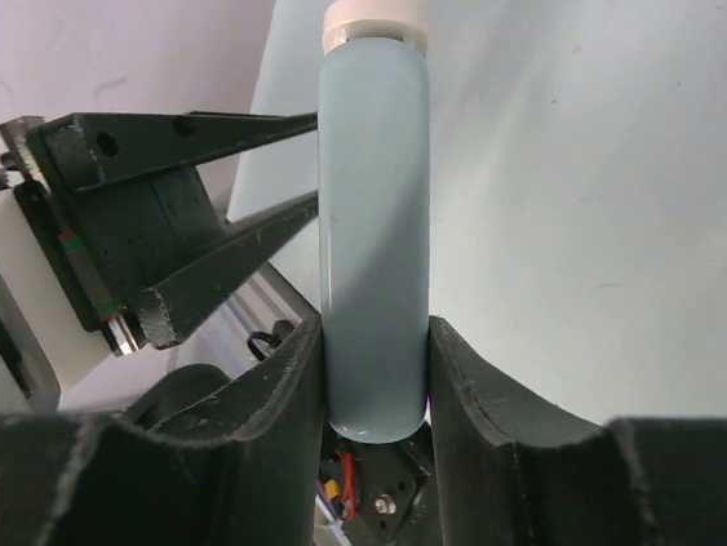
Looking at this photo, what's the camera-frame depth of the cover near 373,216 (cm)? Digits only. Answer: 12.5
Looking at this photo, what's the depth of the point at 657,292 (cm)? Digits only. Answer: 23.1
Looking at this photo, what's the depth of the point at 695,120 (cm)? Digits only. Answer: 21.7
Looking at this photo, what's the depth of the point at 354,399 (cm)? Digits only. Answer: 13.0
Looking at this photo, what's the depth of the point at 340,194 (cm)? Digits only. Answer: 12.5
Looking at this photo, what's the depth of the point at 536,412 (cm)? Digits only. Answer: 7.6
